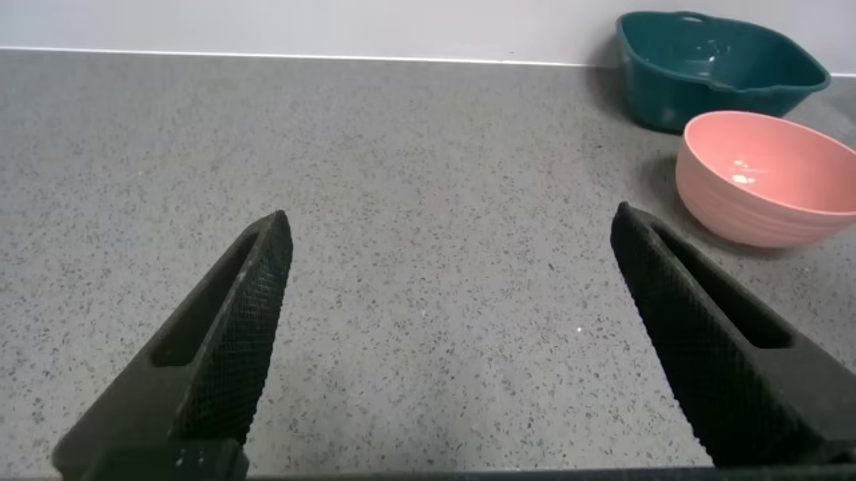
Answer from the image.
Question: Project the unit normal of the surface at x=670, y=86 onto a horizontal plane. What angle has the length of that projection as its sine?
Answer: 68°

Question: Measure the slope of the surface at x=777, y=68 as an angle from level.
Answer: 77°

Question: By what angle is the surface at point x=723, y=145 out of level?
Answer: 52°

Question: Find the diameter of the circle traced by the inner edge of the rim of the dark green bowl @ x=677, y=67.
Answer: 21 cm

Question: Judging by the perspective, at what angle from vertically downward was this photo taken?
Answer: 44°

